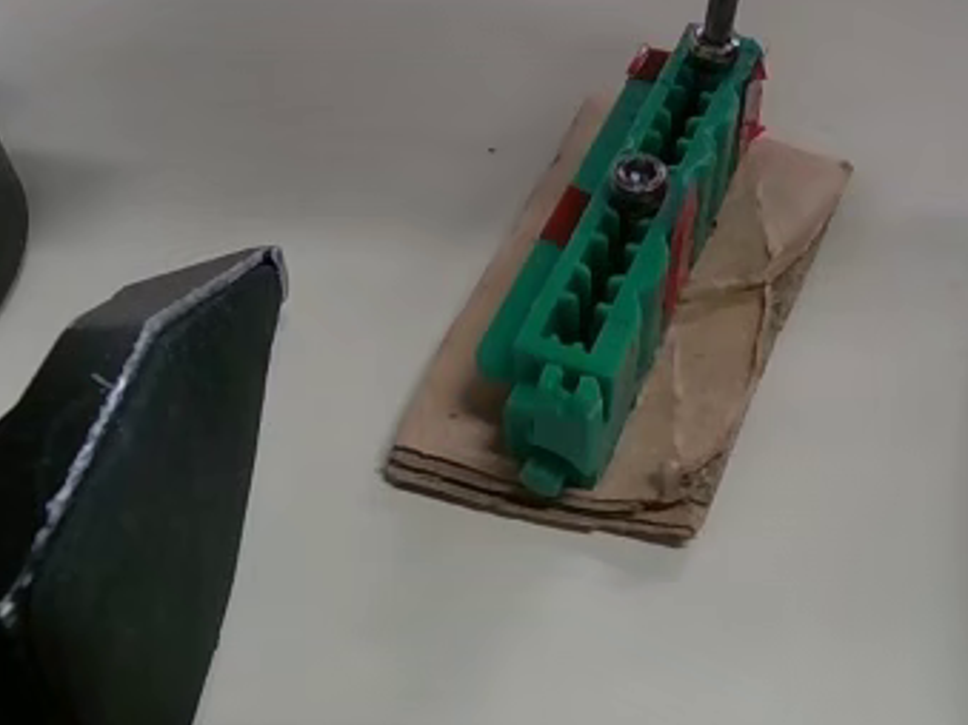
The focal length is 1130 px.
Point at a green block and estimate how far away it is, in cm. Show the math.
Pixel: (575, 329)
Edge pixels: (548, 225), (681, 284)
Size in the image = √((681 − 548)² + (284 − 225)²) = 145 px
Physical size ≈ 1.3 cm
Depth = focal length × physical size ÷ size in the image = 1130 × 1.3 ÷ 145 = 10.1 cm
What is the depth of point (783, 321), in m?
0.109
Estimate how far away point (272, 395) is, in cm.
10.4
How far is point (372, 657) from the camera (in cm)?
8.8
